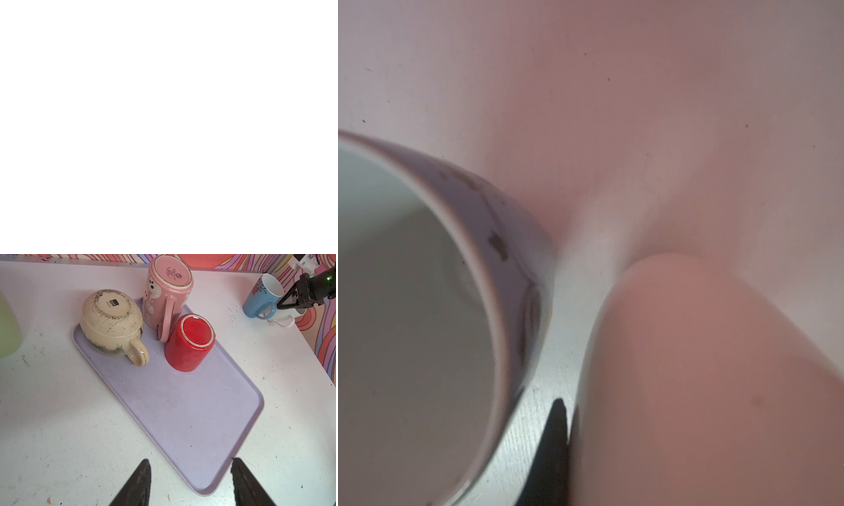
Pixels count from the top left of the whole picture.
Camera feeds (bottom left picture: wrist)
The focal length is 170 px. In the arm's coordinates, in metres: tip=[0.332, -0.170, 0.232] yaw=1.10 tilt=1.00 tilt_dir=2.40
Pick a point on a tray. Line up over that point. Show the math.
Tray: at (185, 421)
Going straight down, the gripper lands at: (139, 470)
Error right in the image ≈ 0.076 m
Error up in the image ≈ 0.079 m
Image right, in the arm's axes = (cos(yaw), sin(yaw)) = (cos(1.10), sin(1.10)) = (0.454, 0.891)
Image up, in the arm's axes = (-sin(yaw), cos(yaw)) = (-0.891, 0.454)
Move = error right * image right + error up * image up = 0.076 * (0.454, 0.891) + 0.079 * (-0.891, 0.454) = (-0.036, 0.104) m
New position = tip + move = (0.332, -0.170) + (-0.036, 0.104) = (0.296, -0.066) m
Distance to move = sqrt((-0.036)^2 + 0.104^2) = 0.110 m
Lined up to begin with (within 0.02 m)? 0.110 >= 0.02, so no
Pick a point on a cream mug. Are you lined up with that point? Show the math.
Cream mug: at (111, 322)
Going straight down, the gripper lands at: (139, 470)
Error right in the image ≈ -0.079 m
Error up in the image ≈ 0.188 m
Image right, in the arm's axes = (cos(yaw), sin(yaw)) = (cos(1.10), sin(1.10)) = (0.454, 0.891)
Image up, in the arm's axes = (-sin(yaw), cos(yaw)) = (-0.891, 0.454)
Move = error right * image right + error up * image up = -0.079 * (0.454, 0.891) + 0.188 * (-0.891, 0.454) = (-0.203, 0.015) m
New position = tip + move = (0.332, -0.170) + (-0.203, 0.015) = (0.129, -0.155) m
Distance to move = sqrt((-0.203)^2 + 0.015^2) = 0.204 m
Lined up (within 0.02 m)? 0.204 >= 0.02, so no
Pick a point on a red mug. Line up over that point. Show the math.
Red mug: at (192, 343)
Going straight down, the gripper lands at: (139, 470)
Error right in the image ≈ 0.057 m
Error up in the image ≈ 0.190 m
Image right, in the arm's axes = (cos(yaw), sin(yaw)) = (cos(1.10), sin(1.10)) = (0.454, 0.891)
Image up, in the arm's axes = (-sin(yaw), cos(yaw)) = (-0.891, 0.454)
Move = error right * image right + error up * image up = 0.057 * (0.454, 0.891) + 0.190 * (-0.891, 0.454) = (-0.143, 0.137) m
New position = tip + move = (0.332, -0.170) + (-0.143, 0.137) = (0.189, -0.033) m
Distance to move = sqrt((-0.143)^2 + 0.137^2) = 0.198 m
Lined up to begin with (within 0.02 m)? 0.198 >= 0.02, so no
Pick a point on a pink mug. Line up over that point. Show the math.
Pink mug: at (168, 292)
Going straight down, the gripper lands at: (139, 470)
Error right in the image ≈ 0.001 m
Error up in the image ≈ 0.260 m
Image right, in the arm's axes = (cos(yaw), sin(yaw)) = (cos(1.10), sin(1.10)) = (0.454, 0.891)
Image up, in the arm's axes = (-sin(yaw), cos(yaw)) = (-0.891, 0.454)
Move = error right * image right + error up * image up = 0.001 * (0.454, 0.891) + 0.260 * (-0.891, 0.454) = (-0.231, 0.119) m
New position = tip + move = (0.332, -0.170) + (-0.231, 0.119) = (0.101, -0.051) m
Distance to move = sqrt((-0.231)^2 + 0.119^2) = 0.260 m
Lined up to begin with (within 0.02 m)? 0.260 >= 0.02, so no
